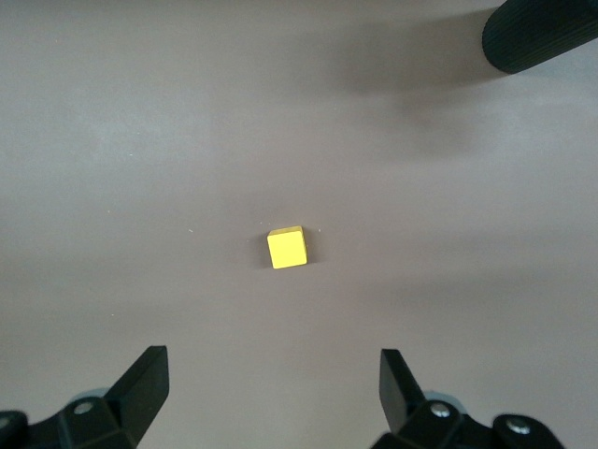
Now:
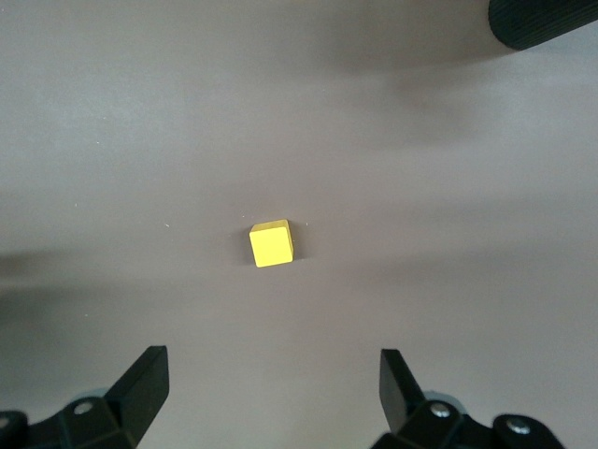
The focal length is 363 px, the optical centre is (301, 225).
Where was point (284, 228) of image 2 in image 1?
[299, 232]
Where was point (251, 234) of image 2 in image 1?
[269, 237]
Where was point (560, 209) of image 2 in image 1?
[555, 217]
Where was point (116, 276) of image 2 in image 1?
[142, 278]
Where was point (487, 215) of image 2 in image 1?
[487, 223]
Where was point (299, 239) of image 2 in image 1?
[312, 244]
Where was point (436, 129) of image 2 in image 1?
[438, 143]
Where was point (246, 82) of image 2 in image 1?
[266, 102]
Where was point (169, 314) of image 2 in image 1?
[190, 315]
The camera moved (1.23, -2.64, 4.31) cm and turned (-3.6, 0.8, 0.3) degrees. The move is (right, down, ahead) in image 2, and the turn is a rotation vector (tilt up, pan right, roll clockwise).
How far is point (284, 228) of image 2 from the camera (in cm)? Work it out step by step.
Match in image 1: (299, 232)
Lens distortion: small
With the camera's turn undone = (299, 232) rotated by (3.6, -0.8, -0.3) degrees = (294, 209)
Shift in y = 209 - 228 = -19 px
Pixels from centre = 209 - 225 = -16 px
Depth = (focal length * move down - pixels from centre * move ahead) / shift = (363 * (-2.64) - (-16) * 4.31) / (-19) = (-958.32 - (-68.96)) / (-19) = -889.36 / (-19) = 46.8 cm
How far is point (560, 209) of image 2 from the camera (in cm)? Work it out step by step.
Match in image 1: (555, 217)
Lens distortion: small
With the camera's turn undone = (555, 217) rotated by (3.6, -0.8, -0.3) degrees = (548, 193)
Shift in y = 193 - 209 = -16 px
Pixels from centre = 193 - 225 = -32 px
Depth = (focal length * move down - pixels from centre * move ahead) / shift = (363 * (-2.64) - (-32) * 4.31) / (-16) = (-958.32 - (-137.92)) / (-16) = -820.4 / (-16) = 51.3 cm
